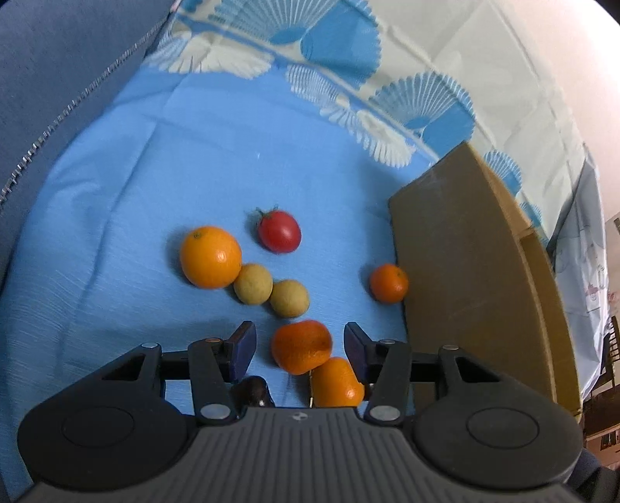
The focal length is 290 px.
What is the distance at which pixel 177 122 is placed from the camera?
0.220 metres

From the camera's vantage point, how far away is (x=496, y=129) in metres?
0.514

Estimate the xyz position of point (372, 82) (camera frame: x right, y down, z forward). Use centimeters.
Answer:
(12.2, -30.5, 42.0)

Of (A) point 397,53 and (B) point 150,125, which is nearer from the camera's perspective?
(B) point 150,125

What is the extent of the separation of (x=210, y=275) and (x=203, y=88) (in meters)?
0.219

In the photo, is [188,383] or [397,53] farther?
[397,53]

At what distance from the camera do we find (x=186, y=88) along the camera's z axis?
241 millimetres

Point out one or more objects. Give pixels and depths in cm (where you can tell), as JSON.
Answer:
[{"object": "pale fan-patterned sheet", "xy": [388, 96], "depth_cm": 44.3}, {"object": "cardboard box", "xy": [473, 278], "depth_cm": 23.7}, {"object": "blue cloth", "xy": [155, 174], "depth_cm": 18.9}, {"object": "blue sofa cushion", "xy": [57, 59]}, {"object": "mandarin", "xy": [301, 346], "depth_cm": 15.9}]

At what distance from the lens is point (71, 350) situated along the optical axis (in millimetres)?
109

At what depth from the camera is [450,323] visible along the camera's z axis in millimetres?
242

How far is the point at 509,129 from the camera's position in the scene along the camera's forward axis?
20.28 inches

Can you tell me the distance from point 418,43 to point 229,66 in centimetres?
32.2

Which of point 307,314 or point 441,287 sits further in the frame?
point 441,287

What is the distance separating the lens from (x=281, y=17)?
0.313 meters

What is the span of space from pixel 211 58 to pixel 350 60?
22.4 centimetres

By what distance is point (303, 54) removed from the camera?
372mm

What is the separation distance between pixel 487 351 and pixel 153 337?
25.2 cm

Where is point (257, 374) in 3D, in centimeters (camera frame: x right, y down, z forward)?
(-2.8, 7.3, 17.0)
